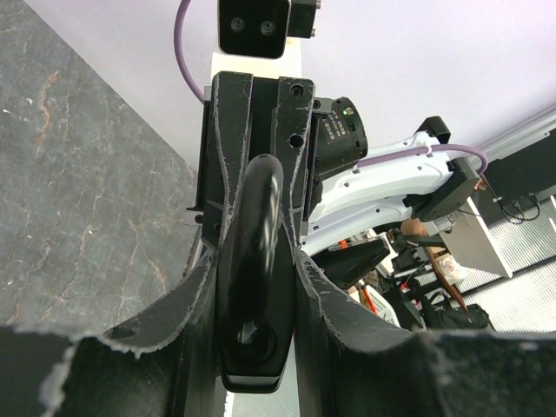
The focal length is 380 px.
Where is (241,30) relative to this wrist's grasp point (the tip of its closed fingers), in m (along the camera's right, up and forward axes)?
(-0.014, 0.126, 0.077)

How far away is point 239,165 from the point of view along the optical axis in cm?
19.1

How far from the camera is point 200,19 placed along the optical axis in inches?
25.57

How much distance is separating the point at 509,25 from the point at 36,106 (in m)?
0.768

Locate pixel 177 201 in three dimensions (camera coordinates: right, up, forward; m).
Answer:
(-0.180, 0.011, 0.668)

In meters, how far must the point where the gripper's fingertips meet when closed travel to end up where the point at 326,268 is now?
0.802

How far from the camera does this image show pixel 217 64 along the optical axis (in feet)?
0.773

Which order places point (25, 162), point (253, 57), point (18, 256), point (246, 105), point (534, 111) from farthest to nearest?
point (534, 111) → point (25, 162) → point (18, 256) → point (253, 57) → point (246, 105)

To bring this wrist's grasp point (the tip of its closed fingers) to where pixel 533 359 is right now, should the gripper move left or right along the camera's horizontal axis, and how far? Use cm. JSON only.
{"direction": "right", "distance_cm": 3.0}

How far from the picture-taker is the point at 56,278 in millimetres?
408

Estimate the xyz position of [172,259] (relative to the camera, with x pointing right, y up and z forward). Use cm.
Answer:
(-16.5, -7.9, 58.0)

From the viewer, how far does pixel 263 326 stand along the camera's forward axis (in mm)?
106

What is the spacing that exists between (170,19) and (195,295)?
2.226 ft

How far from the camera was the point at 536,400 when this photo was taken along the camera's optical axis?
3.1 centimetres

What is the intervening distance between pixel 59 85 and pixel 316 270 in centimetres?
60.4

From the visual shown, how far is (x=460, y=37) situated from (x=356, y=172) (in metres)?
0.438

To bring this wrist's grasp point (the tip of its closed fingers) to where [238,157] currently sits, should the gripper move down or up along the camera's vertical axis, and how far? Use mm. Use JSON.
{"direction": "up", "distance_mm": 45}

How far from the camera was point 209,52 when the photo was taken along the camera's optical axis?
68.2 centimetres

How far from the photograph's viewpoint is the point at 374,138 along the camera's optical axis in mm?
796

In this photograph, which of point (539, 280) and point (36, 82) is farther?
point (539, 280)

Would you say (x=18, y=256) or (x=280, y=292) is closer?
(x=280, y=292)

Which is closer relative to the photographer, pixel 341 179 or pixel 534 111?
pixel 341 179

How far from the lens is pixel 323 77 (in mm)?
717

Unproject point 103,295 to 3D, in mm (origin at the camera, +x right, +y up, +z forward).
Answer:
(-212, -106, 446)

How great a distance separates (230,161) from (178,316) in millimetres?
121

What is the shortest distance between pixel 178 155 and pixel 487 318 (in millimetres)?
3912

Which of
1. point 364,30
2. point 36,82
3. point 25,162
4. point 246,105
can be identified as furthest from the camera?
point 364,30
